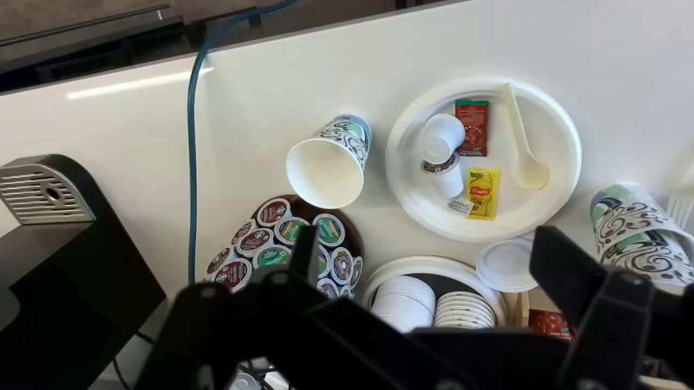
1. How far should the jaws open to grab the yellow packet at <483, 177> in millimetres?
approx. 37mm
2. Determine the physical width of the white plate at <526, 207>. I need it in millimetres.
approx. 223mm
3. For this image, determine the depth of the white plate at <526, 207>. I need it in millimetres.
approx. 512mm
